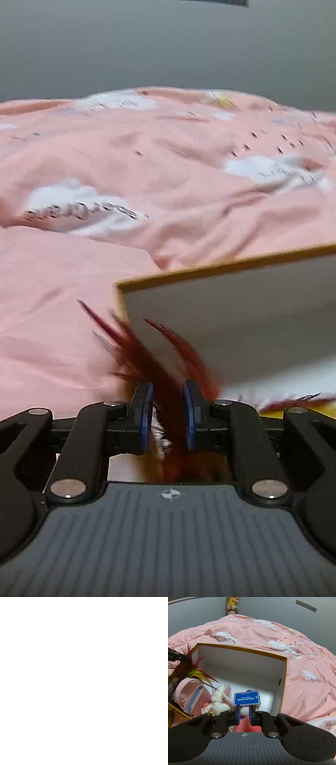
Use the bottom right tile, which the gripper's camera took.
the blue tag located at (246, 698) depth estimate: 22.1 cm
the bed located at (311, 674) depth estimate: 43.6 cm
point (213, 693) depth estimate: 21.6 cm
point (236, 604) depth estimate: 154.6 cm
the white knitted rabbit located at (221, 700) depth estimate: 20.4 cm
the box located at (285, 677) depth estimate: 19.8 cm
